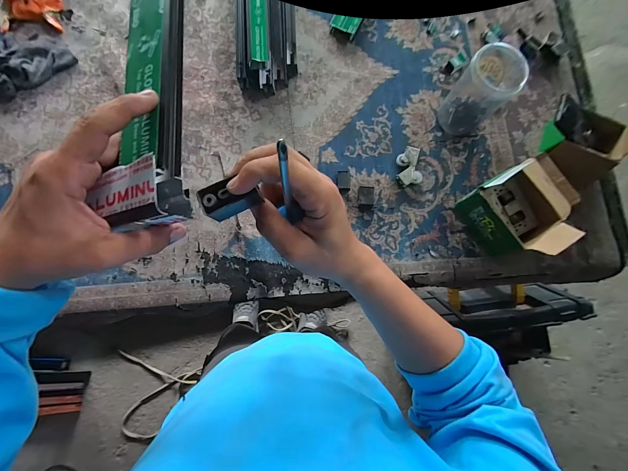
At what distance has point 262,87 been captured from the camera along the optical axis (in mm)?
668

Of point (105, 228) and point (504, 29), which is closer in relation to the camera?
point (105, 228)

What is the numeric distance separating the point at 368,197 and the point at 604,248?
541mm

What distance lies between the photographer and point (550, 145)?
0.653m

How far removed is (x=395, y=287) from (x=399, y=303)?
15 millimetres

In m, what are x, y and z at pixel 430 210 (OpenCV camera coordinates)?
(0.261, -0.056, 0.648)

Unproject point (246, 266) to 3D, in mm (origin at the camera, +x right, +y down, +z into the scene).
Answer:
(-146, 66, 614)

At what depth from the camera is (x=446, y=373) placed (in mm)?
280

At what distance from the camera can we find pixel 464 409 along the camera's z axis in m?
0.274

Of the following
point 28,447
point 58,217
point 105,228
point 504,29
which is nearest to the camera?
point 58,217

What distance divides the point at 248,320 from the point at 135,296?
27.24 inches

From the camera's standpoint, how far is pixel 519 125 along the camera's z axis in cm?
69.1

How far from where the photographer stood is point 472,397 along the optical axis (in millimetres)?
272

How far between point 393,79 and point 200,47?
1.602 ft

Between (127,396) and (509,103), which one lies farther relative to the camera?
(127,396)

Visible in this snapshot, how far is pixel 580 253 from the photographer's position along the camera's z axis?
643mm

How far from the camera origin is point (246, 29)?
655mm

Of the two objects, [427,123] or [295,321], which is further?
[295,321]

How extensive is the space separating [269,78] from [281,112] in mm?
77

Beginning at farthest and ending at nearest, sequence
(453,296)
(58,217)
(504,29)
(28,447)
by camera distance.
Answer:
1. (28,447)
2. (453,296)
3. (504,29)
4. (58,217)

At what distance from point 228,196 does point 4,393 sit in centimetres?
22.7

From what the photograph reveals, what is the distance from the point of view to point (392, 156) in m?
0.669

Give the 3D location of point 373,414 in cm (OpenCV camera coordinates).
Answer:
(6.2, 18.7, 29.9)
